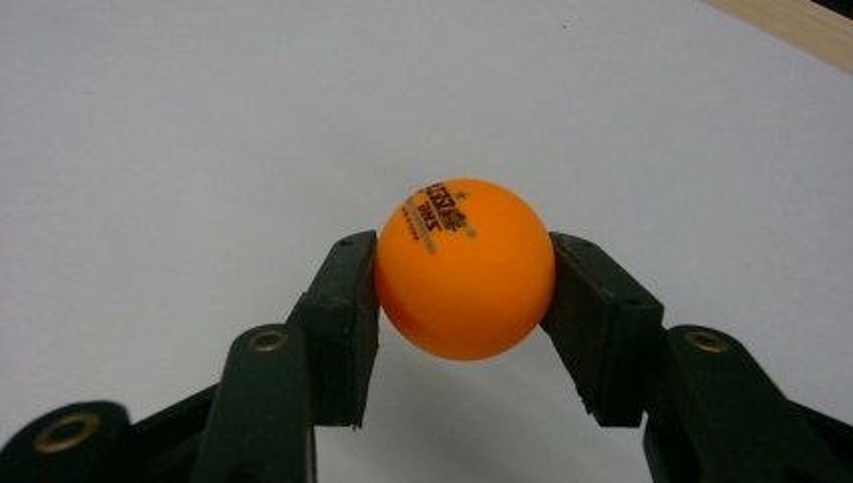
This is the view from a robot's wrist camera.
| width (the orange ball at 463,268) | 3.2 cm |
| the orange ball at 463,268 depth | 6.9 cm |
